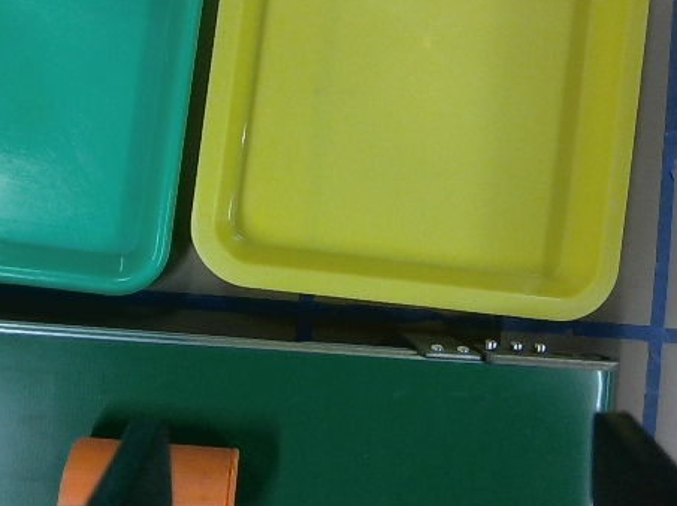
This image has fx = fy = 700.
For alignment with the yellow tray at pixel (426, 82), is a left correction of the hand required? No.
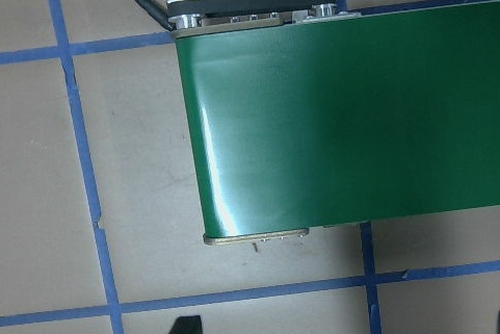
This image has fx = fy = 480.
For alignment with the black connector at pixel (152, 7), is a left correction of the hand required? Yes.
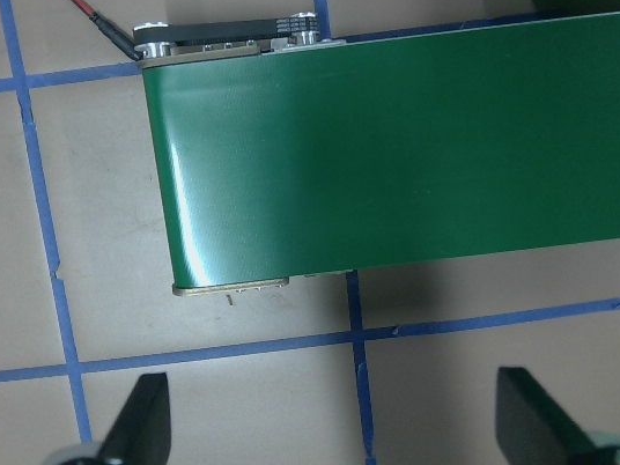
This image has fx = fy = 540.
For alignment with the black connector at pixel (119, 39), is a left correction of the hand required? Yes.
